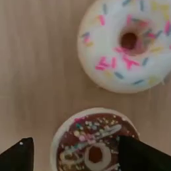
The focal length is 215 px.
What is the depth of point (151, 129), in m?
0.122
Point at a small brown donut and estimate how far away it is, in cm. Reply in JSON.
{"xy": [94, 156], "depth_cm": 10.8}
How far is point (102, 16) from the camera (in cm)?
9.8
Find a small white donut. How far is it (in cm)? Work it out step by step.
Position in the image: (131, 39)
Opposite edges: (94, 3), (170, 70)
Span in the image = sqrt((170 - 94)^2 + (70 - 3)^2) = 101 px
True span ≈ 4.7 cm
Depth = focal length * true span / span in the image = 215 * 4.7 / 101 = 10.0 cm
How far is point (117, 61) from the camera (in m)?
0.101
